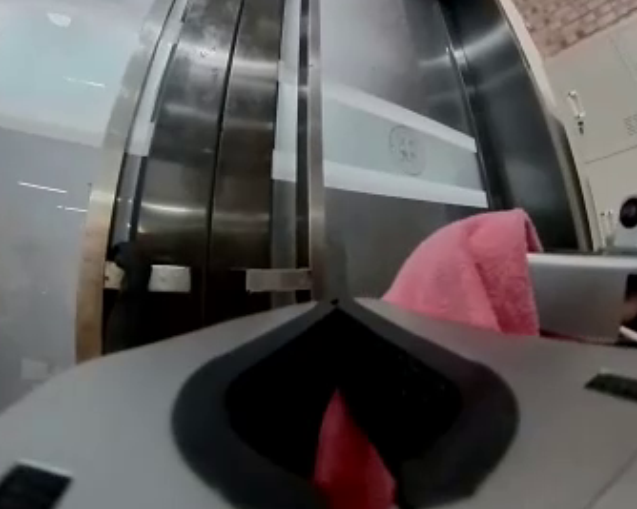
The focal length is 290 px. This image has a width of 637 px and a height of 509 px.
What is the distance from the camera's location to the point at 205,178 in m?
0.369

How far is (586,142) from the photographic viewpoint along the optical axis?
2.323 ft

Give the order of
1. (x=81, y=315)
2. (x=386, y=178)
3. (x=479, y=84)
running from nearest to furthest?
1. (x=81, y=315)
2. (x=386, y=178)
3. (x=479, y=84)

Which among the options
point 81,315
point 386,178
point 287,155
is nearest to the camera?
point 81,315

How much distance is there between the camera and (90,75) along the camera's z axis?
0.942 feet

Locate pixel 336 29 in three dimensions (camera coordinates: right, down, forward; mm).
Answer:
(45, -543, 557)

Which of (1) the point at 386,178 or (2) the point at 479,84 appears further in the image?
(2) the point at 479,84

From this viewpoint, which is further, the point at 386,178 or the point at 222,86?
the point at 386,178

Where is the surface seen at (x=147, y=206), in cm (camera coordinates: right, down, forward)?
(-21.4, -5.0, 33.0)

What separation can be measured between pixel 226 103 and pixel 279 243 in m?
0.229

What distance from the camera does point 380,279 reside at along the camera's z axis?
1.831 feet

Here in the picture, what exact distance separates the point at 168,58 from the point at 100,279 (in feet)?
1.094

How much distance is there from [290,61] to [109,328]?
495mm

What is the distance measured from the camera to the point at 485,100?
830mm

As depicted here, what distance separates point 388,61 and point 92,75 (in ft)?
2.257

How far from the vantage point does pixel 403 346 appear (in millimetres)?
85

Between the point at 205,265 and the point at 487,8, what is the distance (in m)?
1.276

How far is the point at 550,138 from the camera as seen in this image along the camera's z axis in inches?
27.57

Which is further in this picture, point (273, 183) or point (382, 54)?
point (382, 54)

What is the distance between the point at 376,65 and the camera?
619mm

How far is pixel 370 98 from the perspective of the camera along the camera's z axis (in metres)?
0.594

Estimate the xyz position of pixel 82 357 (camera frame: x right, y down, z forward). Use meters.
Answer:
(-0.207, 0.106, 0.227)

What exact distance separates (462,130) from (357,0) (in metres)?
0.523
